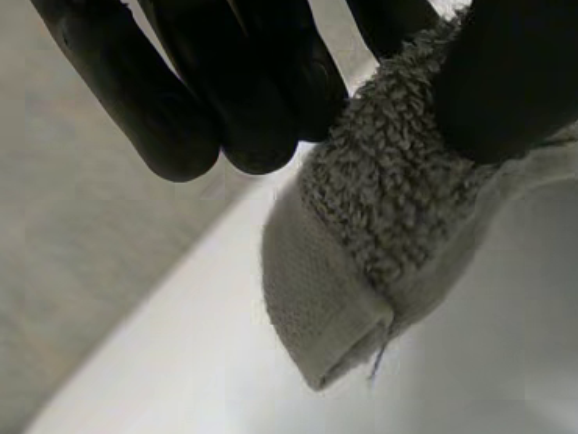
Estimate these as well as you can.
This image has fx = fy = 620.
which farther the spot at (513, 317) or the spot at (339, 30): The spot at (339, 30).
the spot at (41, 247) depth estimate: 528 millimetres.
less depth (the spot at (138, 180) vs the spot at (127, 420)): The spot at (127, 420).
